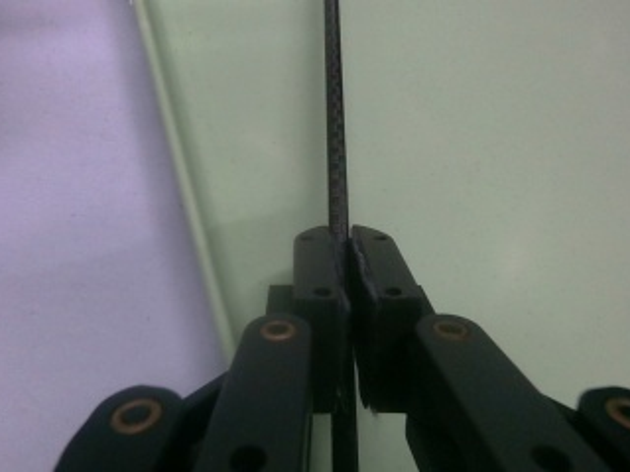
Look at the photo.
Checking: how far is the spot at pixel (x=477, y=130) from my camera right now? The camera is 6.2 inches from the spot at pixel (x=477, y=130).
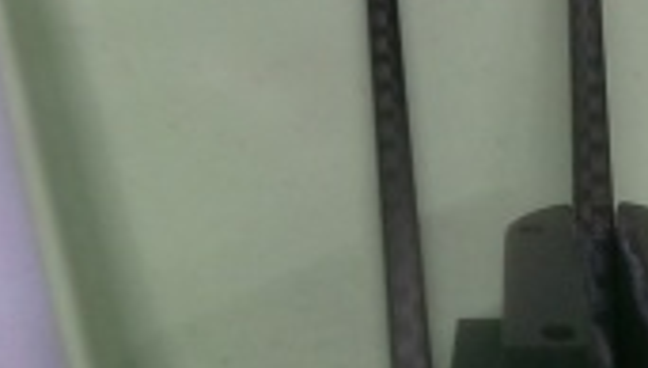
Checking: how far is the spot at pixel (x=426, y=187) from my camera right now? The camera is 4.7 inches from the spot at pixel (x=426, y=187).
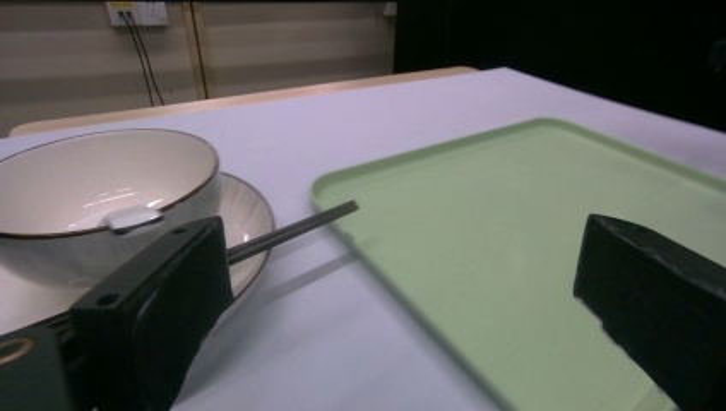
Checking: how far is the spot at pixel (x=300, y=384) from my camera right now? The camera is 7.1 inches from the spot at pixel (x=300, y=384).
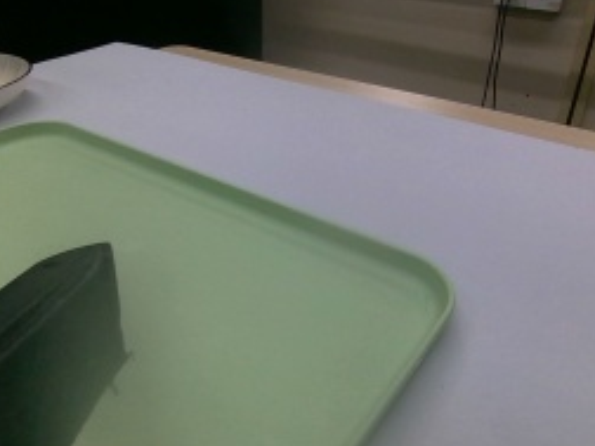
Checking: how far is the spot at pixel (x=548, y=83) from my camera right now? The camera is 56.0 inches from the spot at pixel (x=548, y=83).
